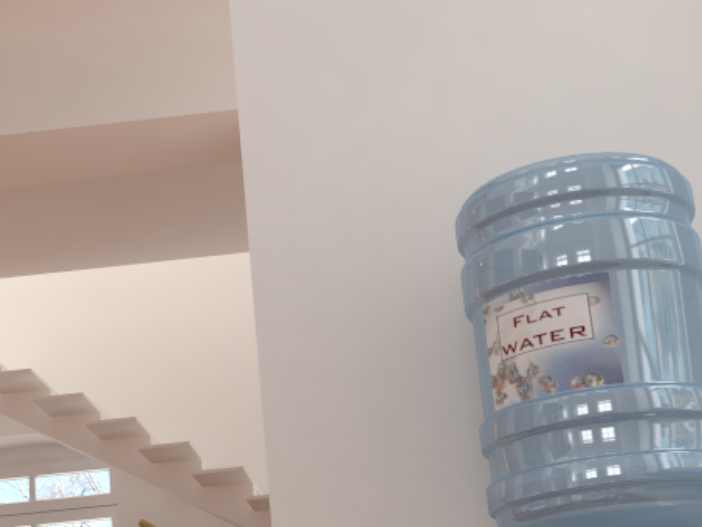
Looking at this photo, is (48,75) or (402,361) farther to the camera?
(48,75)

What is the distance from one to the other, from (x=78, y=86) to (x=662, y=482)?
3873 mm

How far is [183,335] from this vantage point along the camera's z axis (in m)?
9.13

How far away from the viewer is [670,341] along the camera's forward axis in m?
1.99

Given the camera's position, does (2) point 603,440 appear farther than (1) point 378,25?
No

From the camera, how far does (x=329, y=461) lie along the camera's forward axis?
7.78ft

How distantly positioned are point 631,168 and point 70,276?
25.0ft

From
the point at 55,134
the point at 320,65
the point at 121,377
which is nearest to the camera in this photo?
the point at 320,65

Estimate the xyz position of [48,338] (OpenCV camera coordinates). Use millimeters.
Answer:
(-2025, 503, 9163)

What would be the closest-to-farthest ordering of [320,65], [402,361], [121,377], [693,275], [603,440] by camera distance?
[603,440]
[693,275]
[402,361]
[320,65]
[121,377]

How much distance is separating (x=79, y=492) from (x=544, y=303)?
31.0 feet

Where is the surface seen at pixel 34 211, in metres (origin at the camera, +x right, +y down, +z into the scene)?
(-1.63, -0.26, 7.10)

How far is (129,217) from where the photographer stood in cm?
731

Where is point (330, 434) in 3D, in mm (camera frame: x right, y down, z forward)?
(-35, 299, 2385)

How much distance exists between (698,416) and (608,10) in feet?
3.09

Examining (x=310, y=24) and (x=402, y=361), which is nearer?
(x=402, y=361)

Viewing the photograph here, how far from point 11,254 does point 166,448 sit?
139 cm

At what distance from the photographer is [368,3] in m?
2.64

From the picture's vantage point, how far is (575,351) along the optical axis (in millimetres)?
1978

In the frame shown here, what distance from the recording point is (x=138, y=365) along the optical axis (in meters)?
9.08

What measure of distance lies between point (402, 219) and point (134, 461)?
599cm

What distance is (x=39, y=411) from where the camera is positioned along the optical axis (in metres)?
8.32

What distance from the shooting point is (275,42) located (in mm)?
2630
